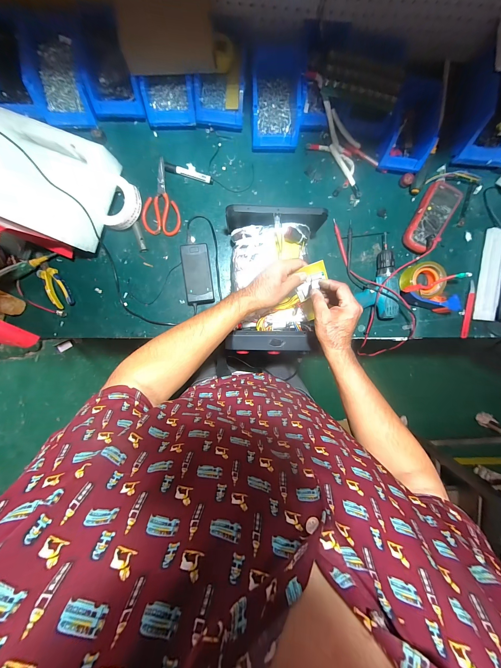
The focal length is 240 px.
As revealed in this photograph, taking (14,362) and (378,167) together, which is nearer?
(378,167)

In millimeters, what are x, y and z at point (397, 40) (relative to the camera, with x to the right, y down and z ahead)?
(344, -686, 550)

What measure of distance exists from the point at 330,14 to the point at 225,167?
36.5cm

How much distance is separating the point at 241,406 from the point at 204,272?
1.311 feet

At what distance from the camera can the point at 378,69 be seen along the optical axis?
512 mm

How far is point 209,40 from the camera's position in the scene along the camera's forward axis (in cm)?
49.5

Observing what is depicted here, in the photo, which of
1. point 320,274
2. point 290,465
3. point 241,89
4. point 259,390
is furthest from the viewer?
point 241,89

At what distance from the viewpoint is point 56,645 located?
10.6 centimetres

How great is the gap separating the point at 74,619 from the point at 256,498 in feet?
0.366

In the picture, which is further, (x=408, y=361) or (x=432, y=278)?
(x=408, y=361)

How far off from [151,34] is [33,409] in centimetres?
175.7

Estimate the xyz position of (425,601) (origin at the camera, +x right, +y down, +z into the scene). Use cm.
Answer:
(11.4, 17.4, 15.3)

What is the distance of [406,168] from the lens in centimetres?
63.0

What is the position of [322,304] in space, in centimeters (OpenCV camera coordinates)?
(13.4, -5.4, 43.9)

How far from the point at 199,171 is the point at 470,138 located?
68.8 centimetres

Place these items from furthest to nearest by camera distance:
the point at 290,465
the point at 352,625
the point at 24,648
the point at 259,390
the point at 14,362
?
the point at 14,362
the point at 259,390
the point at 290,465
the point at 352,625
the point at 24,648

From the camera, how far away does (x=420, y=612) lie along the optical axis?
14.7 cm

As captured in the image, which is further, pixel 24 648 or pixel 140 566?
pixel 140 566

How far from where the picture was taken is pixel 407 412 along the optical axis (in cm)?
150.4

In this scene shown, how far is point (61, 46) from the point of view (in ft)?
1.763

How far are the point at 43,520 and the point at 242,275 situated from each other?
20.02 inches

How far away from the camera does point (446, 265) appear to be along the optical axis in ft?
2.249

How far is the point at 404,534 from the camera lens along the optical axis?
188 mm
